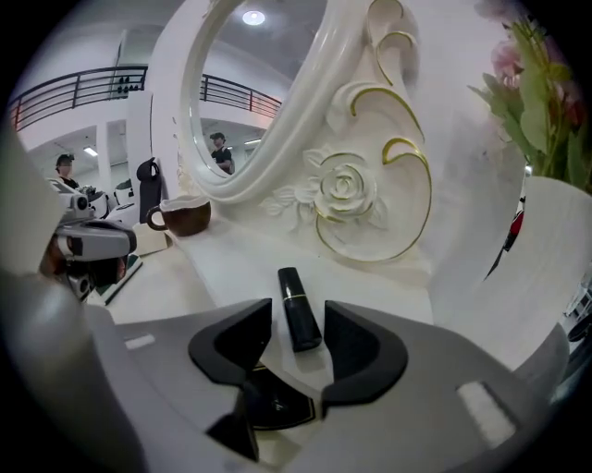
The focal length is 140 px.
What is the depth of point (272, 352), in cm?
8.3
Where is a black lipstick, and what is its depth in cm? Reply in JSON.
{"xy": [299, 310], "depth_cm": 9.5}
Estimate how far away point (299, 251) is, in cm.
20.0
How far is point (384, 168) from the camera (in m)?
0.108
